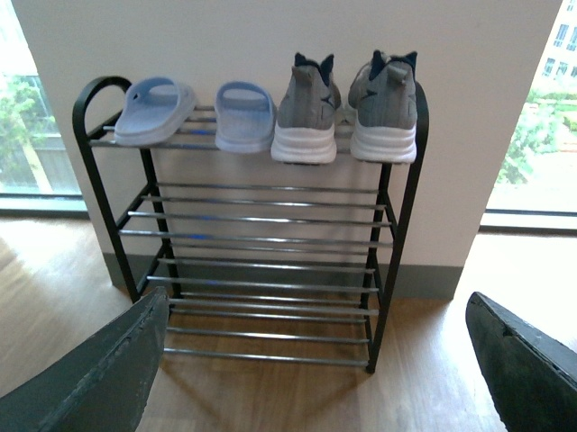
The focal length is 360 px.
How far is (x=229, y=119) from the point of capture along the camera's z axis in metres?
0.495

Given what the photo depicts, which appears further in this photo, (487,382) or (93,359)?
(487,382)

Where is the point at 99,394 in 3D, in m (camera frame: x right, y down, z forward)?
(-0.036, 0.034, 0.068)

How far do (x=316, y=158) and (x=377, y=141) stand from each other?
0.275 feet

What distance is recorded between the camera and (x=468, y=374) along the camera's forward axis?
2.652ft

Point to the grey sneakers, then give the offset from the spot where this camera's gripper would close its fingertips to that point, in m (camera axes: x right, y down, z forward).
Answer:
(306, 117), offset (0.015, -0.158, 0.370)

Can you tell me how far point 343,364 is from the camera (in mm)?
815

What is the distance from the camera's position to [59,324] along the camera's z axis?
0.942m

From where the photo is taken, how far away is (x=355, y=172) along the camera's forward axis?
75.8 centimetres

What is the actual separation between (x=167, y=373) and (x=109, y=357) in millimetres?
845

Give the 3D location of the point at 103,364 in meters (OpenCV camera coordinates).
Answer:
(-0.036, 0.028, 0.069)

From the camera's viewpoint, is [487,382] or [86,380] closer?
[86,380]

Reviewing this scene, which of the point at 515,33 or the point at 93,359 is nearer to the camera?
the point at 93,359

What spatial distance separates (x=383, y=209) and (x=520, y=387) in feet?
2.198

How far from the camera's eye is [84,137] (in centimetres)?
54.9

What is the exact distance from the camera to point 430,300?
101.8 centimetres

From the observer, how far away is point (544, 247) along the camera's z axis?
1.214 meters

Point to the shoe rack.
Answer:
(89,161)

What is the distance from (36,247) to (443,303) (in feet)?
4.375

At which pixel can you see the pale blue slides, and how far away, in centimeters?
(154, 113), 55.6 centimeters
